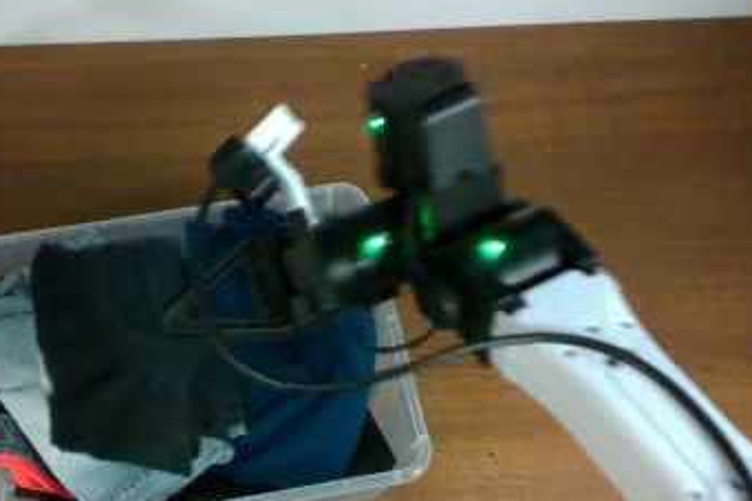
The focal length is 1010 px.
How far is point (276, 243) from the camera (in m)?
0.609
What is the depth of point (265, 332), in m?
0.611
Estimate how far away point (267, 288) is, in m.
0.617
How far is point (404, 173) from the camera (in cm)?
59.0
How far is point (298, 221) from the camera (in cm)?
58.3
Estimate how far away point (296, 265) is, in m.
0.626
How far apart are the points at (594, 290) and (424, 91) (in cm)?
14.6
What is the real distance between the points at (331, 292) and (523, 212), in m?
0.117
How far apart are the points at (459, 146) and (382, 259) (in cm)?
8.3
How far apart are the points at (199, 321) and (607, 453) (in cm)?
25.0
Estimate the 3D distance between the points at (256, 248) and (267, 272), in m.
0.017
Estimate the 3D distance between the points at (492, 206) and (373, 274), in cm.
8.0
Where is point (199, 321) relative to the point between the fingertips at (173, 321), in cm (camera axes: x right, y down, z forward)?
1.7, 0.0, -0.6
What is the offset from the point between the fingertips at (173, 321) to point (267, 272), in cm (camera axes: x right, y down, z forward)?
5.9, -3.0, -0.9
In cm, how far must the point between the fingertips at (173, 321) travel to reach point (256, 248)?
7.0
